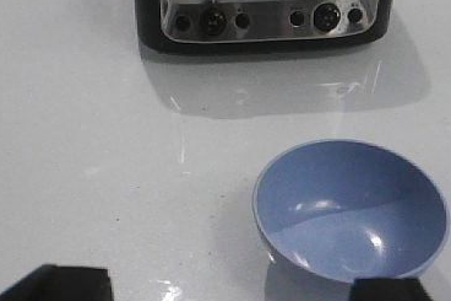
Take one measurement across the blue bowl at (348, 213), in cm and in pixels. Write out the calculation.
True span ≈ 13.2 cm
Edge pixels: (254, 211), (446, 211)
Span in the image = 446 - 254 = 192 px
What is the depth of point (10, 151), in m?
0.533
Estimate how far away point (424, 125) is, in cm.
56.3
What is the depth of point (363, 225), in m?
0.469
